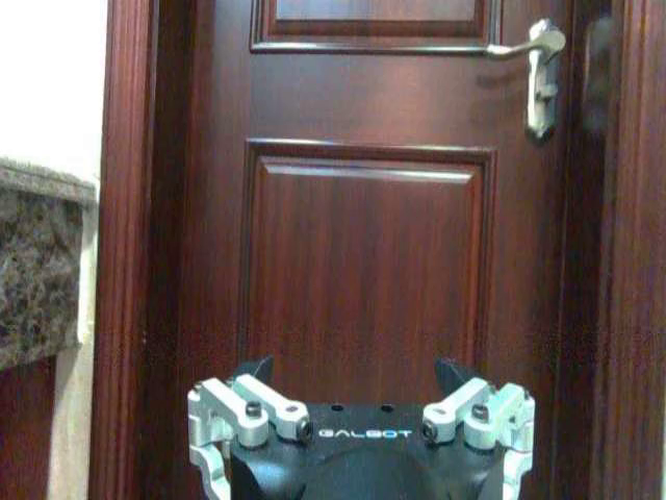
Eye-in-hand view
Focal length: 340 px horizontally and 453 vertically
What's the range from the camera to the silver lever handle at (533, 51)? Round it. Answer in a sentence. It's about 57 cm away.
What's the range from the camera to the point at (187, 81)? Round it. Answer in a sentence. It's about 62 cm away.
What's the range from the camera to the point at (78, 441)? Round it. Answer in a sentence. It's about 54 cm away.
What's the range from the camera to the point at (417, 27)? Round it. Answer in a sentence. It's about 60 cm away.
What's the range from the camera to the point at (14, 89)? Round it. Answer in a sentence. It's about 55 cm away.
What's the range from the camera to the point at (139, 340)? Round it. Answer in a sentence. It's about 53 cm away.
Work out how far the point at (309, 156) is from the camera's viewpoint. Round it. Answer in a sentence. It's about 62 cm away.
